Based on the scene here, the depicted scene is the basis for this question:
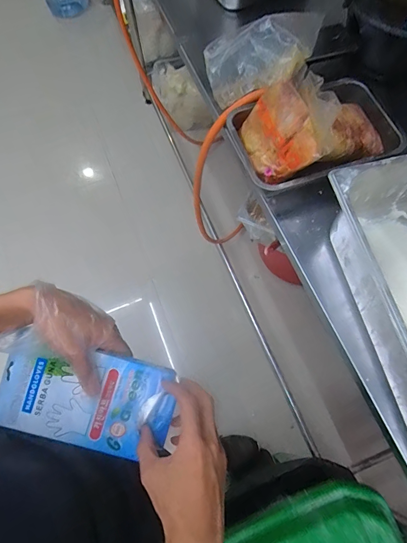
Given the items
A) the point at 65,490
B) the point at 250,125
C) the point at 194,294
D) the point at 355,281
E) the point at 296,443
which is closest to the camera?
the point at 65,490

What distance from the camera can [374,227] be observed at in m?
0.68

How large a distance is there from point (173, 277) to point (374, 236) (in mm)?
1830

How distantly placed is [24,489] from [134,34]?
214.0cm

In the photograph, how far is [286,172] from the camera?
64.6 cm

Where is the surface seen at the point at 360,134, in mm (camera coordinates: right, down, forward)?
(306, -268, 678)

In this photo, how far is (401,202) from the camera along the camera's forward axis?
0.67 m

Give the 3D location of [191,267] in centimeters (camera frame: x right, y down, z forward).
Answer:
(-8.0, -2.9, 237.6)

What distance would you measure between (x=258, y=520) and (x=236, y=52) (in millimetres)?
803

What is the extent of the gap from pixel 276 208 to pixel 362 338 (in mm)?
315

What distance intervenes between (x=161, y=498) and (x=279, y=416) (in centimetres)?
118.0

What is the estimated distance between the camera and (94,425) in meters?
0.42

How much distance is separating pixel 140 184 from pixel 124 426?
2255 mm

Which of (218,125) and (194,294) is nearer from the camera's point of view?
(218,125)

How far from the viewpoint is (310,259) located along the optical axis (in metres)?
0.72

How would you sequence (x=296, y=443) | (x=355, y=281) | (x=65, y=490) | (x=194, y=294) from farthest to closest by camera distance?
(x=194, y=294)
(x=296, y=443)
(x=355, y=281)
(x=65, y=490)

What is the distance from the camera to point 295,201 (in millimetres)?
741

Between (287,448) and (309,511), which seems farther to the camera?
(287,448)

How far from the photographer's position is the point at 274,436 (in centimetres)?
136.2

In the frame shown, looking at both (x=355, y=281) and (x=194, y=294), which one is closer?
(x=355, y=281)

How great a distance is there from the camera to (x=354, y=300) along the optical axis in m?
0.61

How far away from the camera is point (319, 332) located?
1.64 metres

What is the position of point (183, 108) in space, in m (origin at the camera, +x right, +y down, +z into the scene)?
(-0.102, -0.836, 1.772)
